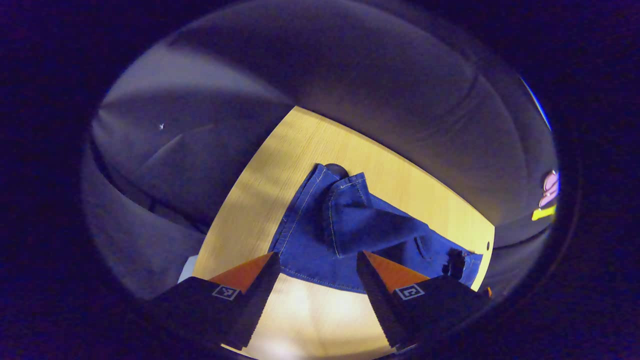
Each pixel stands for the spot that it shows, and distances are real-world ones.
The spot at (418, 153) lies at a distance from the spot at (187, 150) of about 20.3 inches.
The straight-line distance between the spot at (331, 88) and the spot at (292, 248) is 10.7 inches.
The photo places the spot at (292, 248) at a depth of 8.2 inches.
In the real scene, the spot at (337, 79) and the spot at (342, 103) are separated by 2.3 inches, point to point.
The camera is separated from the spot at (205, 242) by 7.0 inches.
